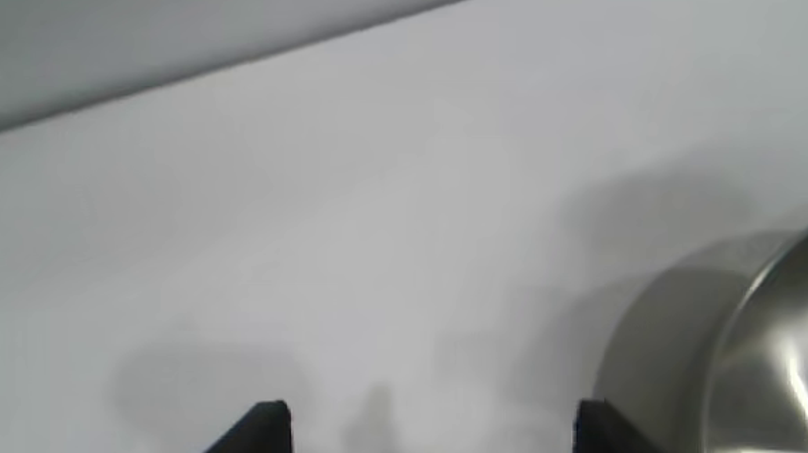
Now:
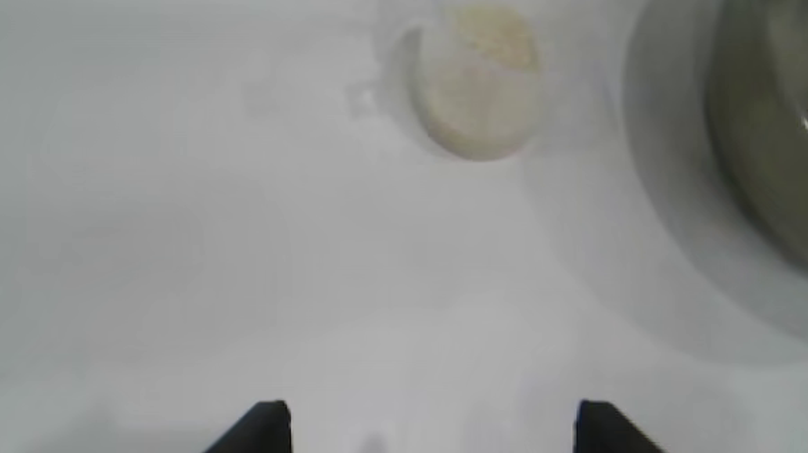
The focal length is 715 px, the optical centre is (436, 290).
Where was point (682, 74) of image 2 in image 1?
hidden
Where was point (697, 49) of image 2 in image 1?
[647, 403]
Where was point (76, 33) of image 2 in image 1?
out of view
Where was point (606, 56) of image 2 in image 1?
[558, 452]
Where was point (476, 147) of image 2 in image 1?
out of view
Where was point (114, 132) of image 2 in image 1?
out of view
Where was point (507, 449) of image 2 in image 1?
out of view
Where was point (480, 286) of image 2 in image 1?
out of view
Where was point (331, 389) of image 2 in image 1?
out of view
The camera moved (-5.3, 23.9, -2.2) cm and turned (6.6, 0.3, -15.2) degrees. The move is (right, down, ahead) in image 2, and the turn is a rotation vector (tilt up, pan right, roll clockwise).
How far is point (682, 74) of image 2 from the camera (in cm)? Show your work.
In image 1: hidden, so can't triangulate
Depth by eye ≈ 35.3 cm
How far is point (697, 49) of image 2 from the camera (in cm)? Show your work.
In image 1: (647, 403)
Lens distortion: small
Without the rotation = (647, 403) rotated by (-6.6, -0.3, 15.2) degrees = (600, 541)
Disparity in y = 541 - 49 = 492 px
Pixels from centre = 541 - 290 = 251 px
Depth = (focal length * move down - pixels from centre * move ahead) / disparity = (715 * 23.9 - 251 * (-2.2)) / 492 = (17088.5 - (-552.2)) / 492 = 17640.7 / 492 = 35.9 cm
